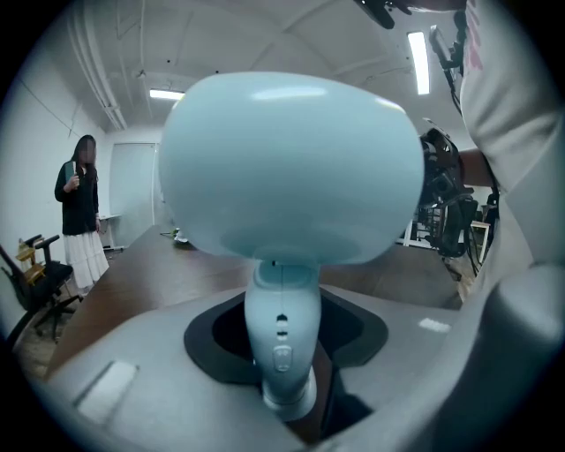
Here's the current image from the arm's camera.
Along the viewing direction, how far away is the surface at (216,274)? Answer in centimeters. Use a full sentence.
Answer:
From the lens, the surface at (216,274) is about 24.0 centimeters away.
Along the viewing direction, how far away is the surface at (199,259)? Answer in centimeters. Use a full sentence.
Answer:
From the lens, the surface at (199,259) is about 29.1 centimeters away.
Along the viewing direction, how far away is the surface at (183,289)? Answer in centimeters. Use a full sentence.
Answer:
From the lens, the surface at (183,289) is about 18.2 centimeters away.
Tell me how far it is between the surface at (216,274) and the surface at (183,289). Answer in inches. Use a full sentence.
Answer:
The actual distance between the surface at (216,274) and the surface at (183,289) is close to 2.8 inches.
